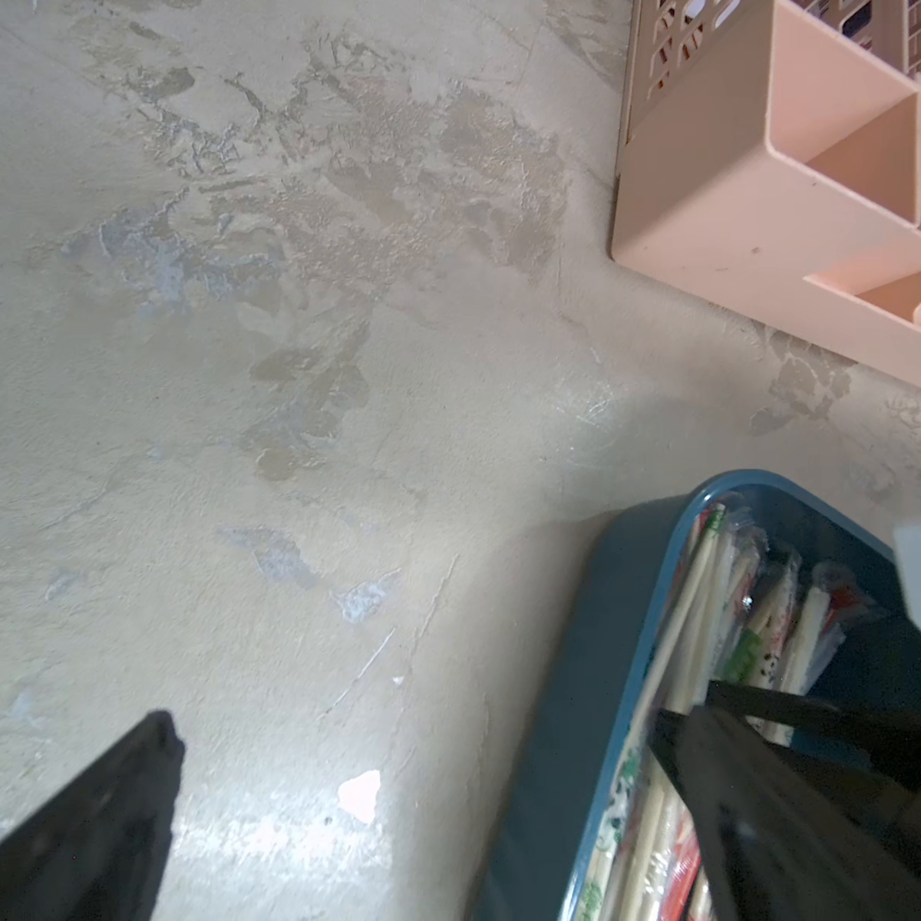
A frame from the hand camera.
- the box located at (588, 678) left-right relation to gripper: Right
- the box located at (588, 678) distance from lens: 20.3 cm
